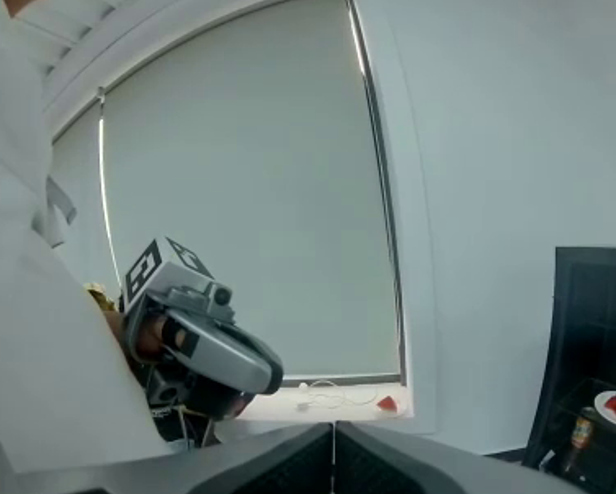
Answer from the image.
As for point <453, 426> and point <221, 236>, the farther away is point <221, 236>.
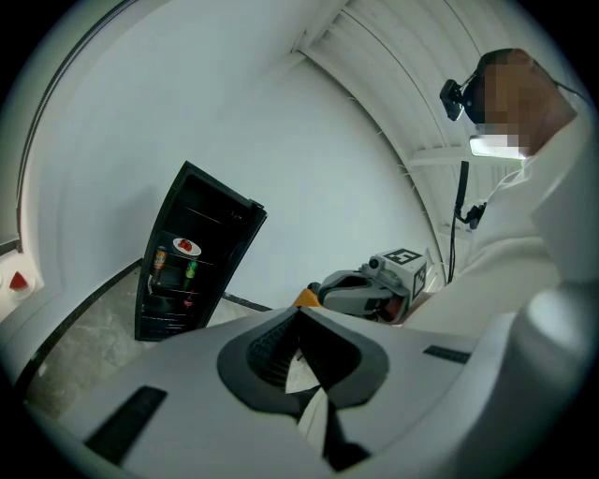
As for point <339, 276> and point <392, 276>, the farther away is point <339, 276>.
